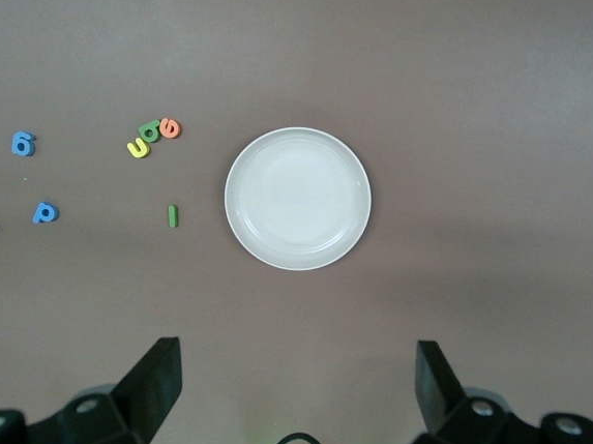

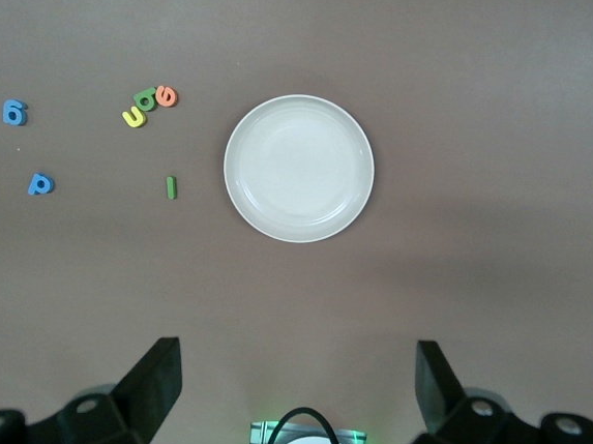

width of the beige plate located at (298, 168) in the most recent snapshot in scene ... 200mm
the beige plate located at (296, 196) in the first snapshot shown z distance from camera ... 565mm
